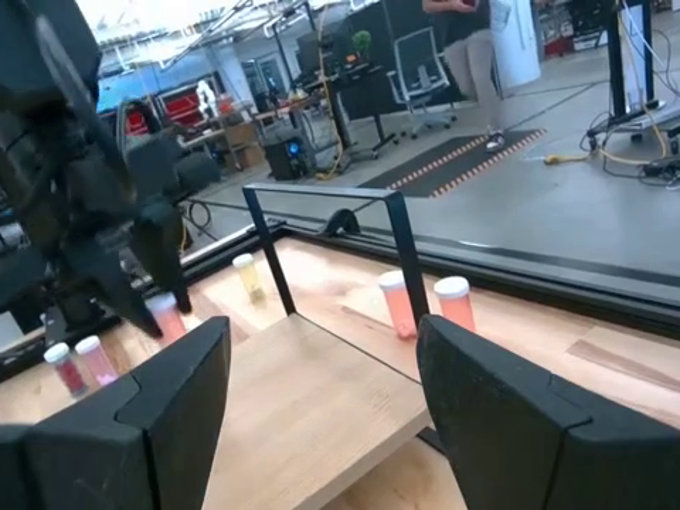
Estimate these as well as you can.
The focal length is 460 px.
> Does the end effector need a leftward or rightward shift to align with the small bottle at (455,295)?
Right.
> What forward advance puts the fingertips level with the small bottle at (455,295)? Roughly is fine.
About 21 centimeters.
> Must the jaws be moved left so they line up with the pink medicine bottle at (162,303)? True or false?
True.
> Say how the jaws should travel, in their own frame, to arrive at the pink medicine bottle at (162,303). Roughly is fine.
10 centimeters to the left, 10 centimeters down and 22 centimeters forward.
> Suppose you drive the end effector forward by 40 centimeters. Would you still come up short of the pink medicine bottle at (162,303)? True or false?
False.
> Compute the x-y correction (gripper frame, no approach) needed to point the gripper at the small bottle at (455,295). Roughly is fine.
12 centimeters to the right and 9 centimeters down.
